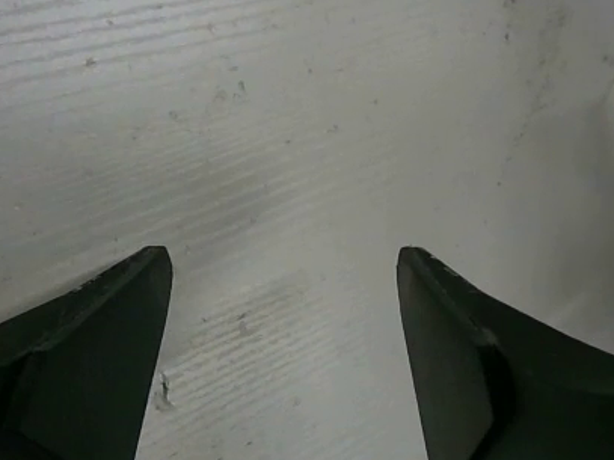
what depth is the surface at (574, 128) at
(in centimetres) 26.2 cm
Next: the surface at (501, 315) or the surface at (53, 217), which is closer to the camera? the surface at (501, 315)
Which sits further from the lens, the surface at (313, 198) or the surface at (5, 288)? the surface at (313, 198)
